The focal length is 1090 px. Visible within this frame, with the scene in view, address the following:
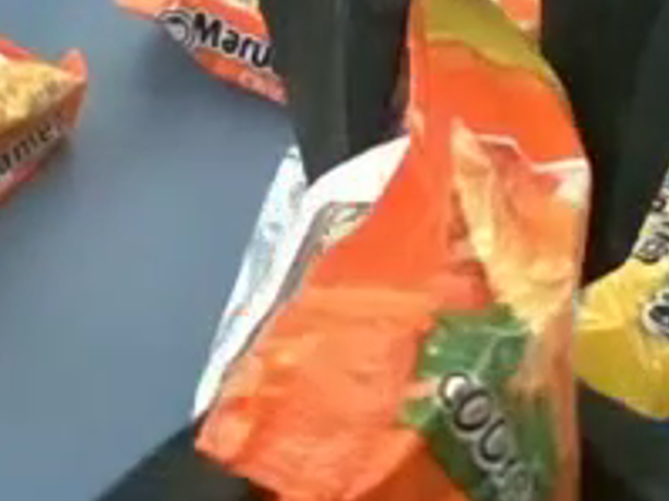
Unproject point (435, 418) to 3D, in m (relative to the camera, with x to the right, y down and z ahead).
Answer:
(0.007, 0.012, 0.081)

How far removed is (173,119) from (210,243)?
6.1cm

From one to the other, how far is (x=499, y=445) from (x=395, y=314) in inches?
0.52

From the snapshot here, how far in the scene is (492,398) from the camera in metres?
0.08

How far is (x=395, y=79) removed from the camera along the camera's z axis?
125mm

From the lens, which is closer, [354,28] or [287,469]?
[287,469]

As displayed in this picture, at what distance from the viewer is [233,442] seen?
0.281 feet

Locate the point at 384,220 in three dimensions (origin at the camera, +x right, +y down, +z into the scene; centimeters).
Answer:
(0.4, -0.3, 9.6)

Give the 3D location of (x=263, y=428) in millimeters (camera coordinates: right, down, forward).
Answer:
(-6, 14, 85)

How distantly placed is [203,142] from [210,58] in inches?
1.43

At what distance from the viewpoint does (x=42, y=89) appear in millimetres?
289

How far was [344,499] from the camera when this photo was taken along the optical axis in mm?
79

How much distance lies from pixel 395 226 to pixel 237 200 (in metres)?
0.21

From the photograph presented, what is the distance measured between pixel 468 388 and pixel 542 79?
47mm

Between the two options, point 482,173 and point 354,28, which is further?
point 354,28

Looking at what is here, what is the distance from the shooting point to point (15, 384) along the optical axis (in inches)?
9.28

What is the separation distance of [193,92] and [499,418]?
0.27 meters

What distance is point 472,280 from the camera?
0.300ft

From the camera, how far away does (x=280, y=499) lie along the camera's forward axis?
8.1cm

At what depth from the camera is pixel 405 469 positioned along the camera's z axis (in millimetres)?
80
